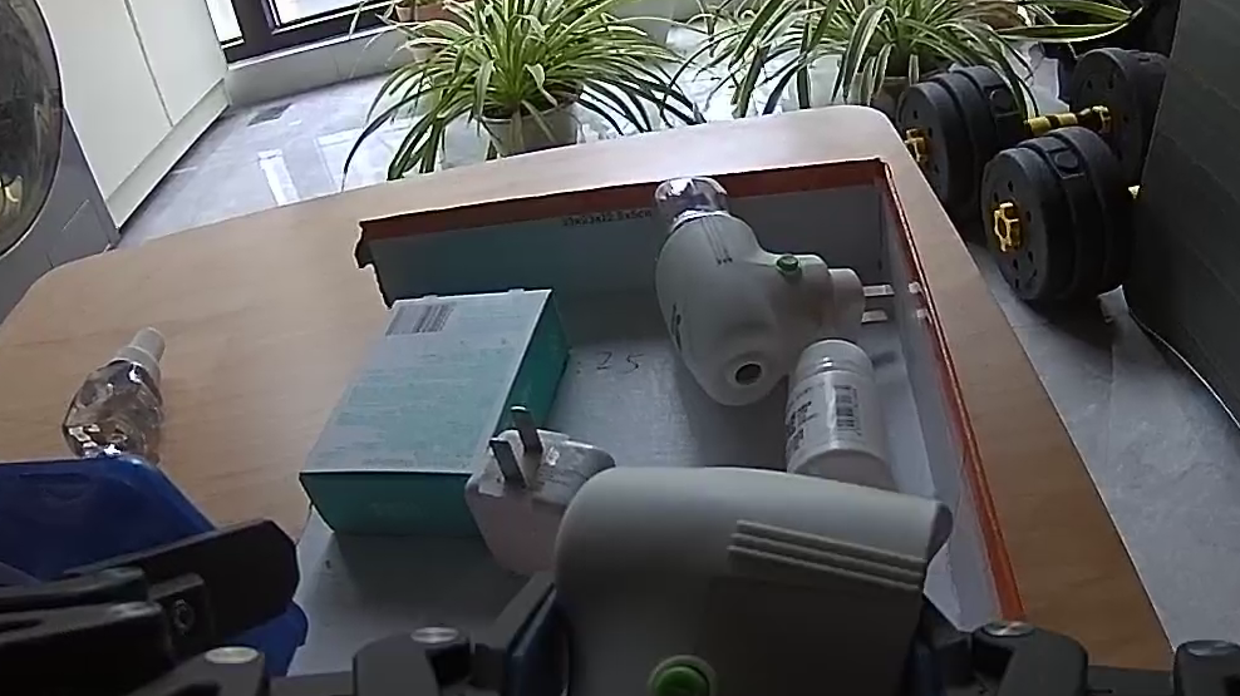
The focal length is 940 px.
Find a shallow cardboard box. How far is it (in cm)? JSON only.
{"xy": [940, 369], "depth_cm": 26.9}
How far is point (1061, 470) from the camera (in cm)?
27.5
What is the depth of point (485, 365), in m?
0.314
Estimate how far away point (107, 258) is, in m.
0.522
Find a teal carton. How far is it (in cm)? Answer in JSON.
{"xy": [444, 406], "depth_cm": 30.1}
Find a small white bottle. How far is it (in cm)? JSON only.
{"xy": [833, 419], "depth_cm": 27.2}
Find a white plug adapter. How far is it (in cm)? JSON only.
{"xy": [539, 482], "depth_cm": 25.4}
